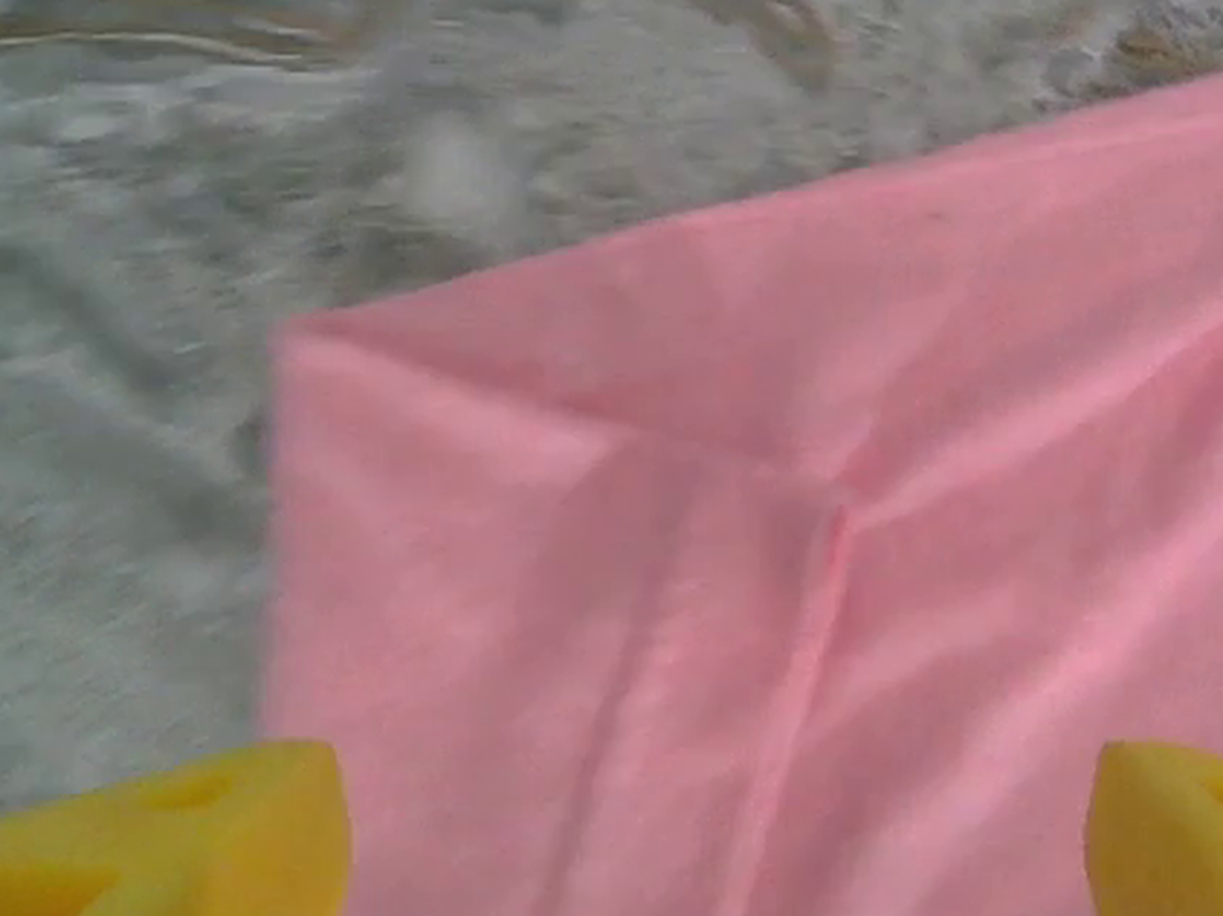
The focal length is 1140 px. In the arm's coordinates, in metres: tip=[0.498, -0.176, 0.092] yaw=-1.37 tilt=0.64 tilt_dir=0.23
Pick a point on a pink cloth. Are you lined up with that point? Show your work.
Pink cloth: pixel (746, 552)
Spot straight below the gripper: (725, 718)
Error right in the image: about 0.003 m
Error up in the image: about 0.023 m
Image right, in the arm's axes = (cos(yaw), sin(yaw)) = (cos(-1.37), sin(-1.37)) = (0.199, -0.980)
Image up, in the arm's axes = (-sin(yaw), cos(yaw)) = (0.980, 0.199)
Move = error right * image right + error up * image up = 0.003 * (0.199, -0.980) + 0.023 * (0.980, 0.199) = (0.023, 0.002) m
Target = tip + move = (0.498, -0.176) + (0.023, 0.002) = (0.521, -0.174) m
Distance to move = sqrt(0.023^2 + 0.002^2) = 0.023 m
Lined up (within 0.02 m)? 0.023 >= 0.02, so no
